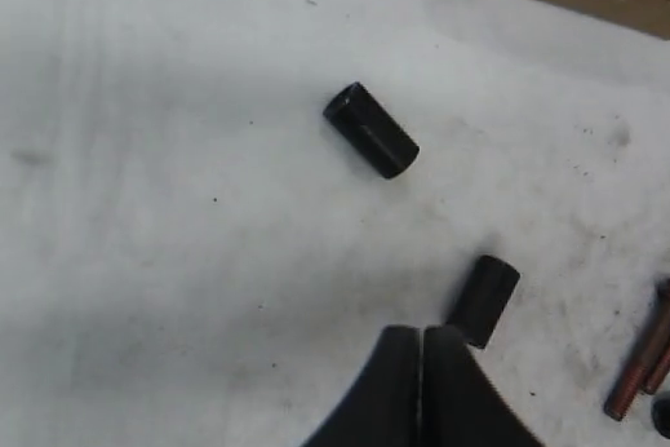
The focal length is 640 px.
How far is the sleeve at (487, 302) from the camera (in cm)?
25.3
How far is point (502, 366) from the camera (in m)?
0.270
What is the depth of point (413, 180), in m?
0.252
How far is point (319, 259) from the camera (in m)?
0.231
